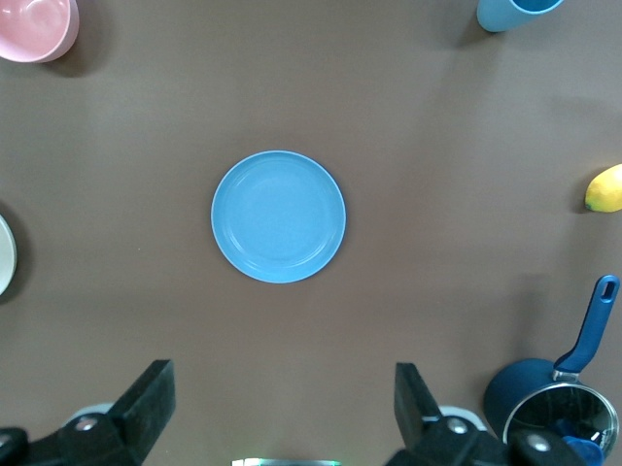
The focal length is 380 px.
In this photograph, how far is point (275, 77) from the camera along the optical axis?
53.6cm

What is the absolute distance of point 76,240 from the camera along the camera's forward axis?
58.7cm

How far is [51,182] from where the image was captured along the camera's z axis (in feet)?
1.86

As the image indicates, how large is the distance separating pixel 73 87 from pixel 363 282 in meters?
0.52

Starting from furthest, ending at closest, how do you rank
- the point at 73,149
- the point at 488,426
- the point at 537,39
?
the point at 488,426, the point at 73,149, the point at 537,39

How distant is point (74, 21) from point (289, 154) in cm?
33.4

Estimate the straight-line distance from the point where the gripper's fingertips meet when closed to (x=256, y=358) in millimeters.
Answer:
491

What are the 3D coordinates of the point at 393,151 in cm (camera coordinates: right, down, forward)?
(11.8, -12.2, 55.6)

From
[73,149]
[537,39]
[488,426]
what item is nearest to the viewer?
[537,39]

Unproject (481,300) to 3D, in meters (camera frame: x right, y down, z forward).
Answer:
(0.270, 0.106, 0.601)

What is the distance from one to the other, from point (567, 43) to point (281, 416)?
0.73 m

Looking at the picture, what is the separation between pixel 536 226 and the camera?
576 millimetres

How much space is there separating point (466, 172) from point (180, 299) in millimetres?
487

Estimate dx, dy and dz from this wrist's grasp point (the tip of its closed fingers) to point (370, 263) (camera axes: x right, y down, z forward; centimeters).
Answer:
(10.1, -1.4, 42.6)

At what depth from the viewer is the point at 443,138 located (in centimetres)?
55.1

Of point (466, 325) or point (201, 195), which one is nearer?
point (201, 195)

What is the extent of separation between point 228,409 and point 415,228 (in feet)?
1.44

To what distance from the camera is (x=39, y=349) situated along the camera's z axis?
2.050 ft

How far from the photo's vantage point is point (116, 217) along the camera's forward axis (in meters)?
0.58

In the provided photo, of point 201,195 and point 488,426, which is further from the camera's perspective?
point 488,426

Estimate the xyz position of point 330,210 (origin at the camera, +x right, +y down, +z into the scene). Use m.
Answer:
(0.026, -0.036, 0.563)

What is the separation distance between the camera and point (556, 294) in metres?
0.60

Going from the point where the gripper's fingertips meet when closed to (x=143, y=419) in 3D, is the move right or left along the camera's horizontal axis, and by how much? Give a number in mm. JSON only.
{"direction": "left", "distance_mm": 45}

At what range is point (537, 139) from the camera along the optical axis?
0.55 metres

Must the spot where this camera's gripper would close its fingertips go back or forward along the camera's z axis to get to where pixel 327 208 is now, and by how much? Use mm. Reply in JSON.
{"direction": "forward", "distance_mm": 400}

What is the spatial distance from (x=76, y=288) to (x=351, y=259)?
1.461ft

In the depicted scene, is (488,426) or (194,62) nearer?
(194,62)
